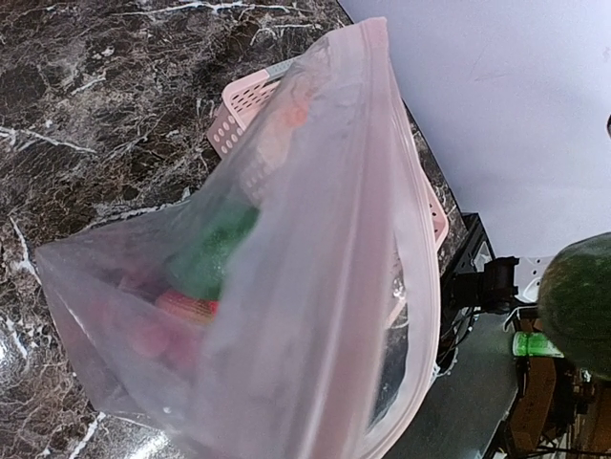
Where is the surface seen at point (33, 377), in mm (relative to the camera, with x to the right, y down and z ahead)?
(-240, 133, 210)

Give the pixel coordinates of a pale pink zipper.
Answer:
(418, 224)

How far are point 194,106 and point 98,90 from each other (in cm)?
11.2

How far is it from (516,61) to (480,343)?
1.860 feet

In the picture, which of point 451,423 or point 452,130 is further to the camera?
point 452,130

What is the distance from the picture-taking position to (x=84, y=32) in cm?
27.5

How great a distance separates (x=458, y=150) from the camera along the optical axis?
0.624 metres

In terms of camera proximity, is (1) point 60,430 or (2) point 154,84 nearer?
(1) point 60,430

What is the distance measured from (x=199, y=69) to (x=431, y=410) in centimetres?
63.8

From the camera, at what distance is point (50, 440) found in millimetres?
203

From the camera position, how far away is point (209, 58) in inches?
14.24

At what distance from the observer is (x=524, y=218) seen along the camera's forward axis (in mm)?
604

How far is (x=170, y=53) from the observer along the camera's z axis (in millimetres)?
333

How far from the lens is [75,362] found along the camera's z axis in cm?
23.6

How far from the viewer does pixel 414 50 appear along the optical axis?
0.552 metres

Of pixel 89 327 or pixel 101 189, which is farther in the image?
pixel 101 189

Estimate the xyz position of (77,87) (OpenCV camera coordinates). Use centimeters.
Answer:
(-23.2, -15.1, 26.9)

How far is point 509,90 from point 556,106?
9.5cm
